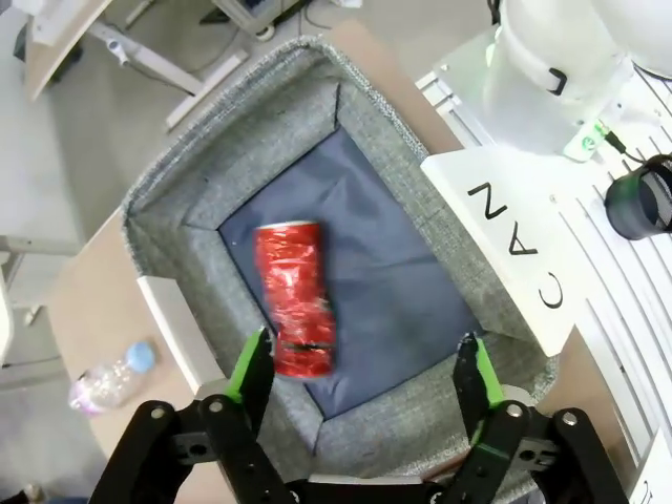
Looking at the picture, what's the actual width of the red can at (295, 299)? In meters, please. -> 0.049 m
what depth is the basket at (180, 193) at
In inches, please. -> 12.5 in
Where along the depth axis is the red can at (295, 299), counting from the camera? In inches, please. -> 11.9 in
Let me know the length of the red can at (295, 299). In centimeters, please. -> 13.0 cm
